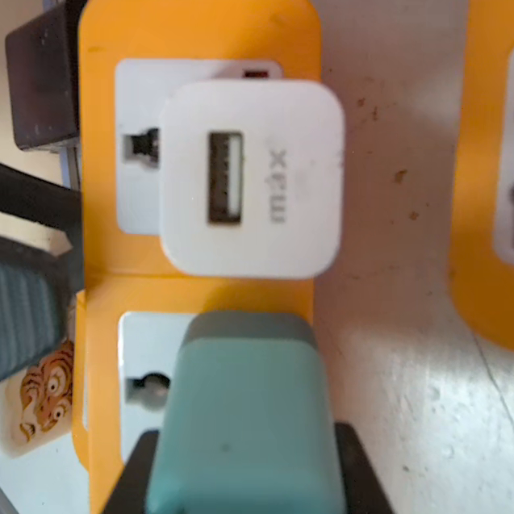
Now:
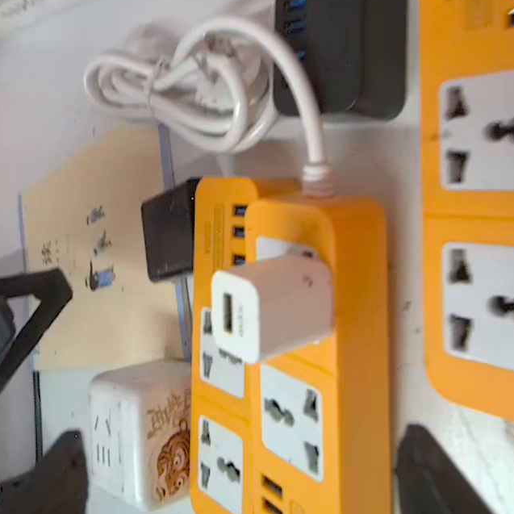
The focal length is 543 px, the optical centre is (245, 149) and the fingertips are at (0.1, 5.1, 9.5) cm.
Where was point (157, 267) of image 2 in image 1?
[26, 130]
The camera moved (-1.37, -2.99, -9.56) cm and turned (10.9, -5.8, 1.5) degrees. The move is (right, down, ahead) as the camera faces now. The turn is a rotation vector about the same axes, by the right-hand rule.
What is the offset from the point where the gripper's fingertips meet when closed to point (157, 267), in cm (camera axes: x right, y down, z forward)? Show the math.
In image 1: (26, 130)
Lens distortion: small
Without the rotation = (26, 130) rotated by (-10.9, 5.8, -1.5) degrees = (86, 238)
Disparity in x = 86 - 157 = -71 px
Pixels from centre = 86 - 245 = -159 px
Depth = (focal length · move right - pixels from centre · move ahead) / disparity = (543 · (-1.37) - (-159) · (-9.56)) / (-71) = (-743.91 - 1520.04) / (-71) = -2263.95 / (-71) = 31.9 cm
Right of the camera ≈ -5.1 cm
Down from the camera ≈ 6.4 cm
From the fingertips = (right, down, depth) - fingertips = (-5.1, 6.4, 31.9) - (0.1, 5.1, 9.5) = (-5.2, 1.3, 22.4) cm
Between the fingers? no
